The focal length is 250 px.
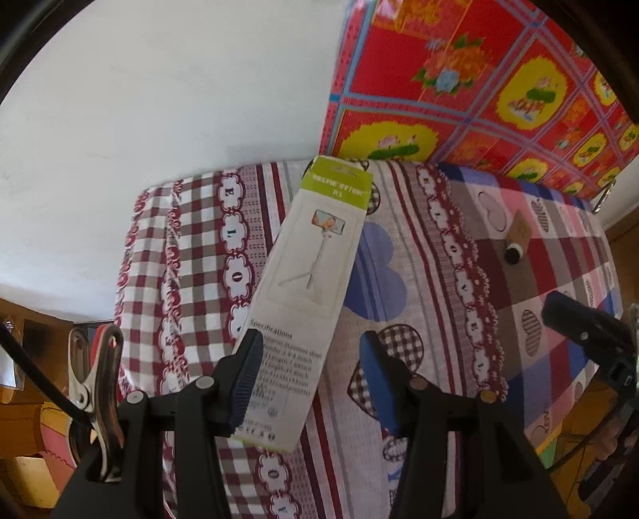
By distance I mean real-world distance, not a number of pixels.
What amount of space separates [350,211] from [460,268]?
0.130 m

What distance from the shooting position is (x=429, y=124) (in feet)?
0.611

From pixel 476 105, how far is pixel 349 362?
26.7cm

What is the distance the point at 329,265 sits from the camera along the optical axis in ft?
0.494

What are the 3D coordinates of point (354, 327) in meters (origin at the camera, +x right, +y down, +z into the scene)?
(0.034, 0.042, 0.180)

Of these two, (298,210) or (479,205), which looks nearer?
(298,210)

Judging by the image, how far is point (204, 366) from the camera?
15.8cm

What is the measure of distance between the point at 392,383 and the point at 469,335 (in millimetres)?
161

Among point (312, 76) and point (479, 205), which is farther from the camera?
point (479, 205)

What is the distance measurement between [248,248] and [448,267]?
18.1cm

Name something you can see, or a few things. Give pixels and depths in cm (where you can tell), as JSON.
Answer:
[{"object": "checked cloth", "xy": [159, 279], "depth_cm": 17.5}, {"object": "patterned tablecloth", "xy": [458, 255], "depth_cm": 20.8}, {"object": "wooden cabinet", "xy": [24, 399]}]

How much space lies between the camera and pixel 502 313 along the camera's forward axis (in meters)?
0.194

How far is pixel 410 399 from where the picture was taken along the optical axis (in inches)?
2.73

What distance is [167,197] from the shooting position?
0.200m

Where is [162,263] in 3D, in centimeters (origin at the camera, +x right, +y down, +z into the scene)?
(-12.4, -0.8, 18.0)

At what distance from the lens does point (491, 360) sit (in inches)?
6.99

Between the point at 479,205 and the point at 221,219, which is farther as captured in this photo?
the point at 479,205

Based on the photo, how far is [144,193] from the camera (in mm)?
203
